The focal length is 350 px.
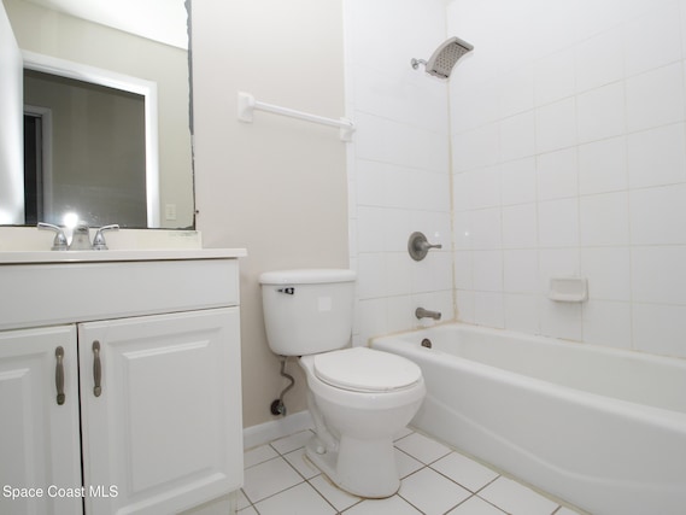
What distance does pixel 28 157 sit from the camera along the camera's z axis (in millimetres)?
1037

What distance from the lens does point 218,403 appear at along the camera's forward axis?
0.95 m

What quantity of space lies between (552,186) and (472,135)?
1.84ft

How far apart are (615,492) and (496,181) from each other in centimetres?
140

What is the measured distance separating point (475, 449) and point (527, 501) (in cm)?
25

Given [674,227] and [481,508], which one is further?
[674,227]

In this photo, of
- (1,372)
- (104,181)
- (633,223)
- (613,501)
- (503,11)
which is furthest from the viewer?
(503,11)

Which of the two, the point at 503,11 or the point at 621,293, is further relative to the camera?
the point at 503,11

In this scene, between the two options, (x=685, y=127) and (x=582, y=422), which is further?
(x=685, y=127)

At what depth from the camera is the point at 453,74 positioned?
208cm

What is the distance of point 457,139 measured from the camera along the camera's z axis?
2069mm

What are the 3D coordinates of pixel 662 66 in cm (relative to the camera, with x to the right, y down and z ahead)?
(122, -73, 133)

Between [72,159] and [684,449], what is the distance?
189 centimetres

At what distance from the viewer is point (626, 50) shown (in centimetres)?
141

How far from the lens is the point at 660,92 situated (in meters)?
1.33

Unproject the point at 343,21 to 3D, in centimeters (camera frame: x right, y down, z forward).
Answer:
(0, -116, 170)

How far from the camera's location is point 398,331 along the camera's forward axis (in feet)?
6.01

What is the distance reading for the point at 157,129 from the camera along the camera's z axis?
124 centimetres

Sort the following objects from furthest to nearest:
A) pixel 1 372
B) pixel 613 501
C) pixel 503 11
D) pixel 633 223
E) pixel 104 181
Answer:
pixel 503 11
pixel 633 223
pixel 104 181
pixel 613 501
pixel 1 372

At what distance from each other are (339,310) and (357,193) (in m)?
0.62

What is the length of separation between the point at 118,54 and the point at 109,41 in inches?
1.8

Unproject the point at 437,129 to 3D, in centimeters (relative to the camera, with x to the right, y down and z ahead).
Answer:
(55, -76, 205)

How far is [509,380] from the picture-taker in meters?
1.19
